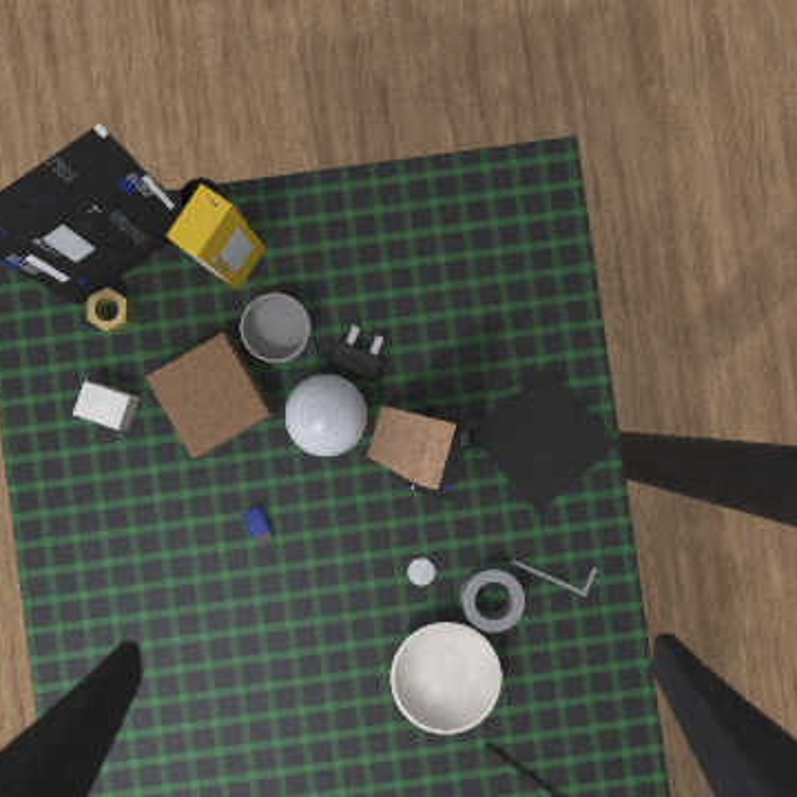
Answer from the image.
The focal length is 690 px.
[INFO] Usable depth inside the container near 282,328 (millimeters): 20
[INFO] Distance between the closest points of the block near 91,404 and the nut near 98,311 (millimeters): 45
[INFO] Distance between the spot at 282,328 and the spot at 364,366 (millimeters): 79
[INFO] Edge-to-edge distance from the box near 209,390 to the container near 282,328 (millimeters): 10
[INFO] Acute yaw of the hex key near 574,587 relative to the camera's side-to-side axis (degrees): 24
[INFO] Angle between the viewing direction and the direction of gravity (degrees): 1
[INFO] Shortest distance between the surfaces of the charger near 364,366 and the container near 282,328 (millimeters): 21
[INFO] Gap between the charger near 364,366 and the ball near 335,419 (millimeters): 12
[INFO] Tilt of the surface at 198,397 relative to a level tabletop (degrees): 0
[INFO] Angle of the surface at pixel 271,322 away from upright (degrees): 90
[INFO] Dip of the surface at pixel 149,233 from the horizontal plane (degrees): 79
